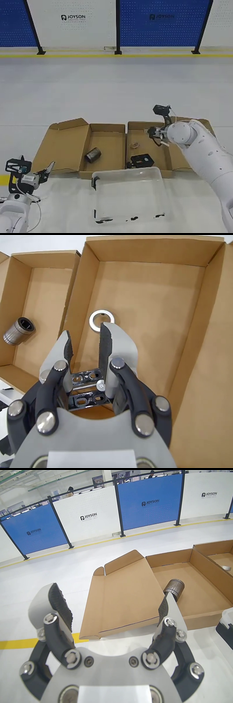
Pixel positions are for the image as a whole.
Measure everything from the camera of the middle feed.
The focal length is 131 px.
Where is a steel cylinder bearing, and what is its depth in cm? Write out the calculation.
Location: (19, 330)
Edges: (8, 343), (30, 320)
Apparent size = sqrt((30 - 8)^2 + (343 - 320)^2) = 32 px
Real size ≈ 8.4 cm
Distance from the camera = focal length * real size / apparent size = 131 * 8.4 / 32 = 34.4 cm
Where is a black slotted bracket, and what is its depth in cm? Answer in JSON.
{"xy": [89, 400], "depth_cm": 21.7}
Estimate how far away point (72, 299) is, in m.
0.240
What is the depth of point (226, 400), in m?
0.144
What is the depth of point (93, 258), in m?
0.257
